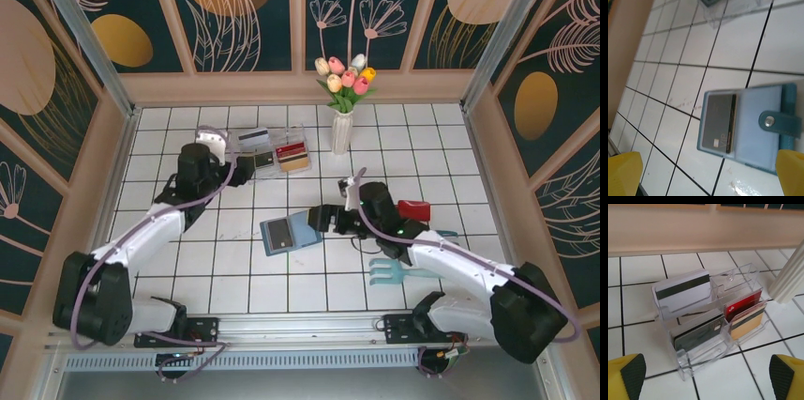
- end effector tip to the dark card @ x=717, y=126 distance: 6.1 inches
